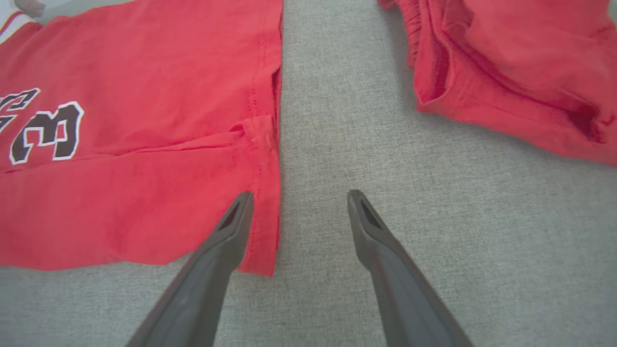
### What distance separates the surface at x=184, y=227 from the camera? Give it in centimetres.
14.5 centimeters

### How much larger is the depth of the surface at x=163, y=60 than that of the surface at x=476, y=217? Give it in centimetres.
5.6 centimeters

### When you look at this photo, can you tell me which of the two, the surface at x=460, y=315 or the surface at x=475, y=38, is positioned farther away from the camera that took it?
The surface at x=460, y=315

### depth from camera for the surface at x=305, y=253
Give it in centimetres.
13.5 centimeters

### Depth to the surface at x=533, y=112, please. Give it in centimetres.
12.1 centimeters

